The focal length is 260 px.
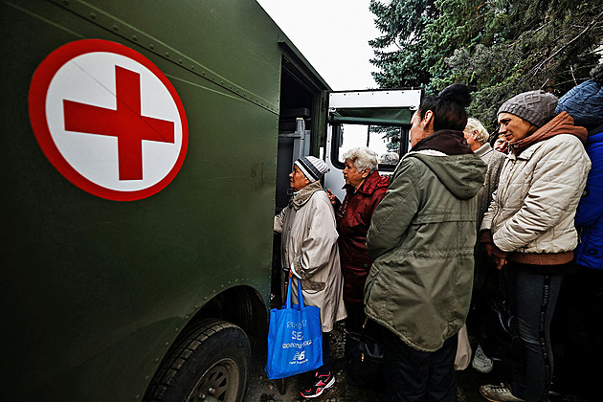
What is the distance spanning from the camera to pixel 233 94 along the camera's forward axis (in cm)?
146

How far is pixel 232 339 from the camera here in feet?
5.16

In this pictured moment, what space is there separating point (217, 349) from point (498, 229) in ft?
6.69

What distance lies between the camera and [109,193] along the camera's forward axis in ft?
2.90

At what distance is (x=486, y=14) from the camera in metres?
4.53

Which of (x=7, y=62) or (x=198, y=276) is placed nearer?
(x=7, y=62)

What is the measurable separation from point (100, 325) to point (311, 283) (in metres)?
1.47

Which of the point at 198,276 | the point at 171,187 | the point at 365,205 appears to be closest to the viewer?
the point at 171,187

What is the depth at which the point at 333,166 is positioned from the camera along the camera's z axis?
12.5 feet

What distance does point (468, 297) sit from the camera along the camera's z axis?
1.60 meters

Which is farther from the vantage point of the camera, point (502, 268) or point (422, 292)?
point (502, 268)

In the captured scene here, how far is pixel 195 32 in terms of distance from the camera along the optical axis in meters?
1.19

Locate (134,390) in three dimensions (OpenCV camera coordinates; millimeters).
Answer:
(-669, 761, 1044)

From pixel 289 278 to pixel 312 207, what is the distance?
608mm

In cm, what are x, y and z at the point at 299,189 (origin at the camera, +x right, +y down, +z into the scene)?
(-2, -11, 243)

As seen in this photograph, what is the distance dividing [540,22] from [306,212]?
19.8ft

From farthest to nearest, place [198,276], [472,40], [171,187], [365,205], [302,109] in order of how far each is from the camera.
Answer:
[472,40] > [302,109] > [365,205] > [198,276] > [171,187]

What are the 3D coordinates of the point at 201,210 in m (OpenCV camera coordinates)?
(-0.49, 0.04, 1.28)

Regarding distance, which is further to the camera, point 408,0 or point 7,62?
point 408,0

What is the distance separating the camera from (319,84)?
3.08 metres

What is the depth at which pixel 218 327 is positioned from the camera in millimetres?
1502

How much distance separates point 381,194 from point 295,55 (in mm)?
1363

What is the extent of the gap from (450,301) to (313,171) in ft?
4.57
